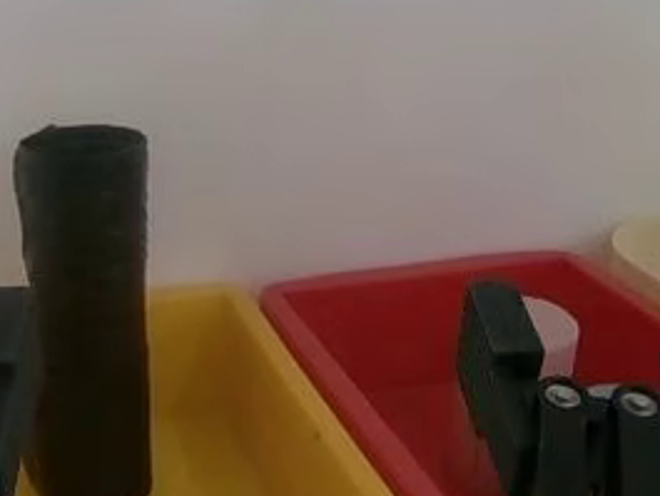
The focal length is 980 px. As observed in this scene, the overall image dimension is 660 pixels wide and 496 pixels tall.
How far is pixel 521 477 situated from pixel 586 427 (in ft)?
0.040

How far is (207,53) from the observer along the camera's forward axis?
0.441 metres

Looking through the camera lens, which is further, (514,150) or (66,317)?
(514,150)

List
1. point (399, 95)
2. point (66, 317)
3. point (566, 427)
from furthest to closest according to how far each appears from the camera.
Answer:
point (399, 95), point (66, 317), point (566, 427)

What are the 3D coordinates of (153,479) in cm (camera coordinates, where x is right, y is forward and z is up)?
(-8.5, 46.4, -11.1)

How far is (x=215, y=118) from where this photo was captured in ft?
1.499

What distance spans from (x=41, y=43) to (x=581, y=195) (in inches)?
12.21

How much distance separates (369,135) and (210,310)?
0.119 meters

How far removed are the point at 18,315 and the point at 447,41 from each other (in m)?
0.365

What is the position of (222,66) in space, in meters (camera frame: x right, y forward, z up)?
(-0.050, 0.446, 0.083)

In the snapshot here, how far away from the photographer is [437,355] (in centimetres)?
54.2

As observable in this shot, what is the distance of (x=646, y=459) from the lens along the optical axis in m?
0.149

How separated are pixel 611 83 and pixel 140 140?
28.4 centimetres

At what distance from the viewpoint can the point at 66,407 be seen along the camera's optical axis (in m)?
0.407

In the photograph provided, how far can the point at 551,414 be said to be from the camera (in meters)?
0.154

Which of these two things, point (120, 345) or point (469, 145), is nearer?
point (120, 345)

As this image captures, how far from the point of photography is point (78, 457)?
417 millimetres

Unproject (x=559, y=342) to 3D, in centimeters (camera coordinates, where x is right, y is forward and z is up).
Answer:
(9.7, 43.7, -4.1)

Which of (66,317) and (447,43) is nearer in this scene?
(66,317)

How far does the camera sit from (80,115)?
1.441 ft

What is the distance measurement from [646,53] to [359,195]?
18.3cm

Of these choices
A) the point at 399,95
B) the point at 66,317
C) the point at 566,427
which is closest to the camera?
the point at 566,427

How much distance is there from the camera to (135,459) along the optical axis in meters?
0.435
